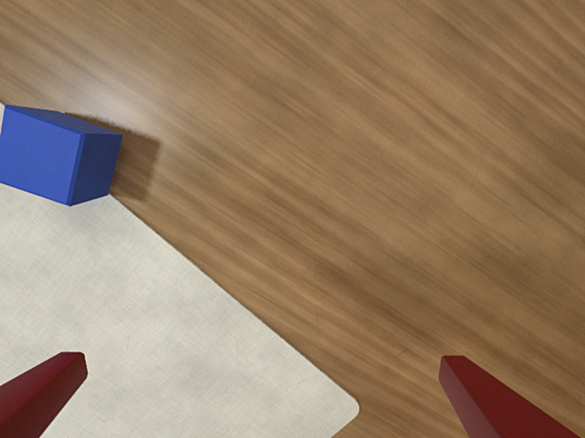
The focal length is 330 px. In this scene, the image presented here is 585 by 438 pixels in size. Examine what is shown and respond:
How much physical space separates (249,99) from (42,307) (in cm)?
20.6

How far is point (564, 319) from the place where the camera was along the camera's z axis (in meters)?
0.239

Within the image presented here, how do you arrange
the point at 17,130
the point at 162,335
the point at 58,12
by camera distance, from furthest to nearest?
the point at 162,335 > the point at 58,12 > the point at 17,130

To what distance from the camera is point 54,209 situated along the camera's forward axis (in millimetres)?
216

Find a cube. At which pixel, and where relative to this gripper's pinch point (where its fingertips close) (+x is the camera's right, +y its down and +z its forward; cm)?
[56,155], offset (-11.2, -7.7, 6.9)

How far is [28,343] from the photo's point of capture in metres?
0.239

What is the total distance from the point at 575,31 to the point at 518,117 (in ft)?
0.183

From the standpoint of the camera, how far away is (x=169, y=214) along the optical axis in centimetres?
21.9

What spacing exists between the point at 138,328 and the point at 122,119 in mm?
146

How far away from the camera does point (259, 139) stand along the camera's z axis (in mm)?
208

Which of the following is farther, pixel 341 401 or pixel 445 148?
pixel 341 401

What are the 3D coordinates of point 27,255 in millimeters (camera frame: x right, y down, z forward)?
(-181, 25, 223)

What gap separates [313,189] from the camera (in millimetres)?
216

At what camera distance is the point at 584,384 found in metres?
0.253

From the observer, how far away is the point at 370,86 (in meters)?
0.201

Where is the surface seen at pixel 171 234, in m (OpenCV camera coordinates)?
(-0.083, 0.010, 0.222)

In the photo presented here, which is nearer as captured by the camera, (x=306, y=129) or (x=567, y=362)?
(x=306, y=129)

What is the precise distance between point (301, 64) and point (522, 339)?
0.828ft
